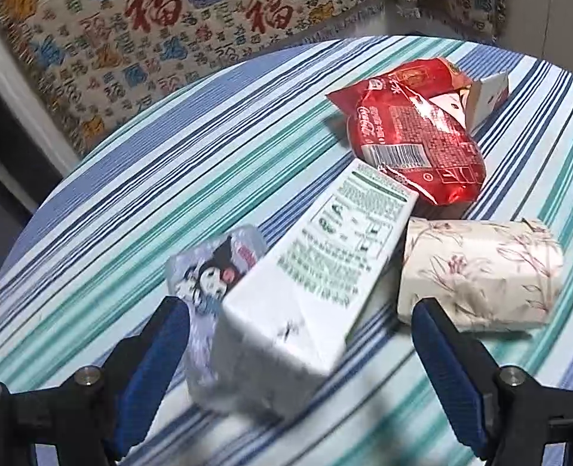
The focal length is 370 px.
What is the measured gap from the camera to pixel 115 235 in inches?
10.28

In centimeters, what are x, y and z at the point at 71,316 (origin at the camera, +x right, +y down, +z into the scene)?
(-15.2, 6.2, 22.4)

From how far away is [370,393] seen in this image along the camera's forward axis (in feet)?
0.520

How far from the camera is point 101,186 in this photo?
30.4 centimetres

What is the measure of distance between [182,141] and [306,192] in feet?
0.457

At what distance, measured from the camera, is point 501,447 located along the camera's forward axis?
2.08 inches

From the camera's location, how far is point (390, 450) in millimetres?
140

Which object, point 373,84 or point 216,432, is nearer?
point 216,432

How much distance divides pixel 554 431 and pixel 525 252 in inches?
4.00

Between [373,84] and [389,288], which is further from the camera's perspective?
[373,84]

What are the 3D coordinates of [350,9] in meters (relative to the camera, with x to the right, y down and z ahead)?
(0.169, -0.596, 0.837)

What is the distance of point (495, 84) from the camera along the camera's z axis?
0.217 metres

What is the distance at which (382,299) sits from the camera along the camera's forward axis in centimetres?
18.5

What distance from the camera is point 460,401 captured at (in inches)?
2.96

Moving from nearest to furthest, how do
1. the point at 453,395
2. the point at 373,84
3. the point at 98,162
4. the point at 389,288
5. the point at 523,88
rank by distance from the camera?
the point at 453,395 < the point at 389,288 < the point at 373,84 < the point at 523,88 < the point at 98,162

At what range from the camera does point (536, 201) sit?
19.1 centimetres

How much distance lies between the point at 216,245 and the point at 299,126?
0.141 metres

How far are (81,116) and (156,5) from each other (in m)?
0.292

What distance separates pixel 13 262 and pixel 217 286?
0.794ft

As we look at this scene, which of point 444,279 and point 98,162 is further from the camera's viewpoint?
point 98,162

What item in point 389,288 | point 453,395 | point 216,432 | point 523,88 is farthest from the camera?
point 523,88

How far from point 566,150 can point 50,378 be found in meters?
0.397

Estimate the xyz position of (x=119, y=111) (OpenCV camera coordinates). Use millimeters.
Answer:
(-379, -266, 731)
